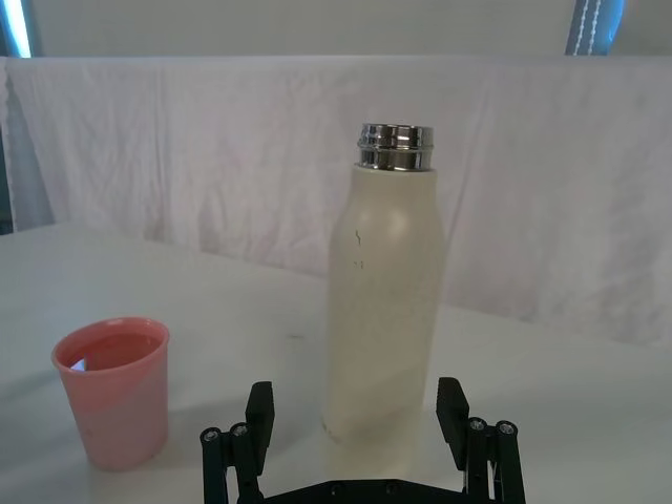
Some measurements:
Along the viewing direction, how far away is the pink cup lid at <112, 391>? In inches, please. 9.6 in.
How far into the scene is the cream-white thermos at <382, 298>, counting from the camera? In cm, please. About 21.8 cm.
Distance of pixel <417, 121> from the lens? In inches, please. 21.2 in, roughly.
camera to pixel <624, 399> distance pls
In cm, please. Pixel <624, 399> sits about 36.1 cm away.
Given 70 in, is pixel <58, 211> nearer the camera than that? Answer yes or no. Yes.
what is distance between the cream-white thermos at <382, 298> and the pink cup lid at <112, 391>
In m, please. About 0.170 m.
